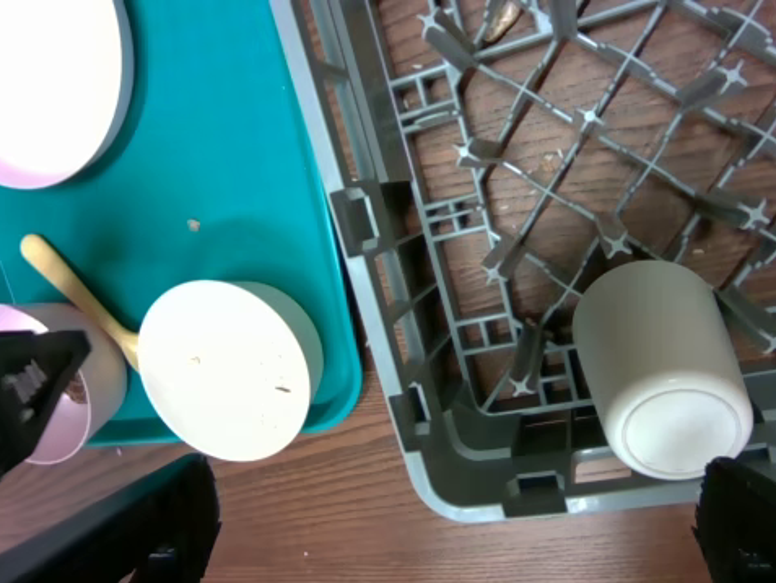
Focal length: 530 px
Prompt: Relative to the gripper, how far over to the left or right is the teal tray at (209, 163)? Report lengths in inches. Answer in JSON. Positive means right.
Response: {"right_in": -6.4}

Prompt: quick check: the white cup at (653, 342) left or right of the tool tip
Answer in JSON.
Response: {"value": "right"}

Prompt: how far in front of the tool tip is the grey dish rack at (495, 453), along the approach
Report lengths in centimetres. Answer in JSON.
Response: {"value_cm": 15.1}

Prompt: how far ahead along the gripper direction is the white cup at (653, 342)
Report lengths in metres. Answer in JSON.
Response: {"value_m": 0.114}

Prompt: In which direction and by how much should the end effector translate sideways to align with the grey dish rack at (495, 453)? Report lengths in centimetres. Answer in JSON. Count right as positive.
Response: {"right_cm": 2.0}

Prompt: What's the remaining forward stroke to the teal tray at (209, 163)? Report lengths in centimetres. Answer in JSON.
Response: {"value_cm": 27.4}

